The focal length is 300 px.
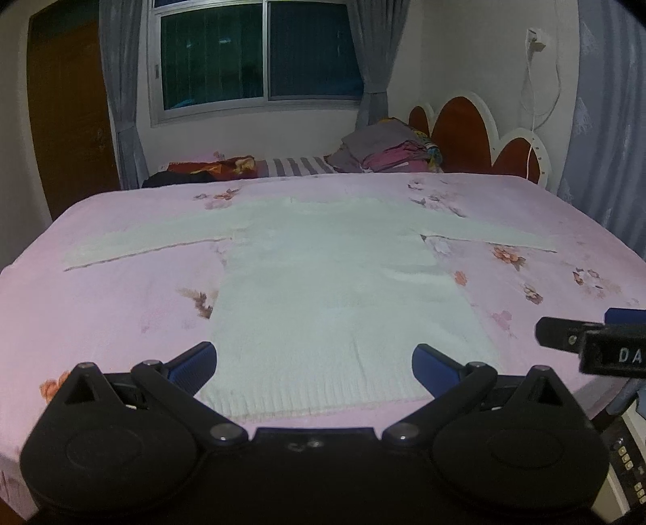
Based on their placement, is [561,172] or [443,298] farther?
[561,172]

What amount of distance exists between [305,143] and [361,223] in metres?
1.855

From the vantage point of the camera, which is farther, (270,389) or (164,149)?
(164,149)

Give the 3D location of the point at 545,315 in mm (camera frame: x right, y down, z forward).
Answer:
(376, 72, 385)

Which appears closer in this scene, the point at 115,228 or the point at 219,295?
the point at 219,295

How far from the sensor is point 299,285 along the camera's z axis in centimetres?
43.1

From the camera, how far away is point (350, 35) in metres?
1.836

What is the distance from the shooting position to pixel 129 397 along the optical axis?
78mm

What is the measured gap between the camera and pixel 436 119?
1851 mm

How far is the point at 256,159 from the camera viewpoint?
220.4cm

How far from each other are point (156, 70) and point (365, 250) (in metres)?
2.273

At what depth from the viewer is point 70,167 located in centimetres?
171.8

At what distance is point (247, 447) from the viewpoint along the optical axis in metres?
0.054

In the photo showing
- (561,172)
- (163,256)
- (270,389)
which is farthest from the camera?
(561,172)

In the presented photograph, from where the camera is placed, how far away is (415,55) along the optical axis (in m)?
1.931

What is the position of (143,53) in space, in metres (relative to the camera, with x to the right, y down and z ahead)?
(-1.304, -1.640, 1.509)

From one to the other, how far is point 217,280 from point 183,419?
400 mm

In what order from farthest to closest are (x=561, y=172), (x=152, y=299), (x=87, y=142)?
(x=87, y=142) > (x=561, y=172) > (x=152, y=299)

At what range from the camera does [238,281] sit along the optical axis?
43.9 centimetres

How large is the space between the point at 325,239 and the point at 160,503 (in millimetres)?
536

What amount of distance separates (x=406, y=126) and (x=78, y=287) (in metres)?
2.128

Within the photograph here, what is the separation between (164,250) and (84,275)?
17.0 centimetres

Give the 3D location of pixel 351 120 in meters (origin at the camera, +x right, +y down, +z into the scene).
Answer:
(0.282, -1.227, 2.206)
